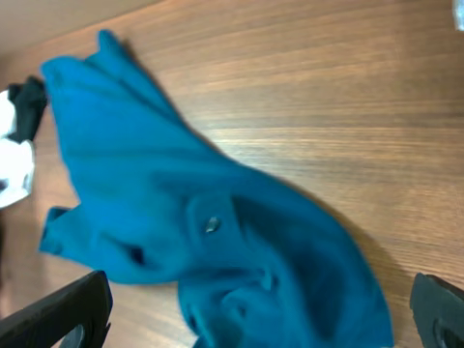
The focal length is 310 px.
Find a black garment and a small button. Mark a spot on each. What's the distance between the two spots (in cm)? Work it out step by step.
Black garment: pixel (26, 95), depth ≈ 59.0 cm
Small button: pixel (214, 222), depth ≈ 21.3 cm
Offset across the image ≈ 45.9 cm
Depth offset = 59.0 - 21.3 = 37.7 cm
Straight-line distance = √(offset across the image² + depth offset²) = √(45.9² + 37.7²) = 59.4 cm
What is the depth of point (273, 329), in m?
0.223
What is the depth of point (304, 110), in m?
0.320
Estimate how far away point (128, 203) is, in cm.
29.0
